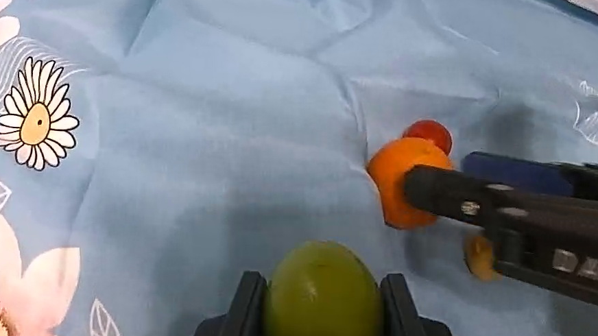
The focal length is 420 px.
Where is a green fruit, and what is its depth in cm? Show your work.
Pixel: (325, 312)
Edges: (264, 317), (382, 317)
Size in the image = 382 − 264 = 118 px
Physical size ≈ 2.9 cm
Distance from the camera = focal length × physical size ÷ size in the image = 420 × 2.9 ÷ 118 = 10.3 cm
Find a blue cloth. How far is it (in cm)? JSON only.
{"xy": [233, 52], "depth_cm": 22.0}
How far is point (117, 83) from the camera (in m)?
0.188
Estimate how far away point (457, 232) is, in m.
0.219
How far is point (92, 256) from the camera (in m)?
0.153
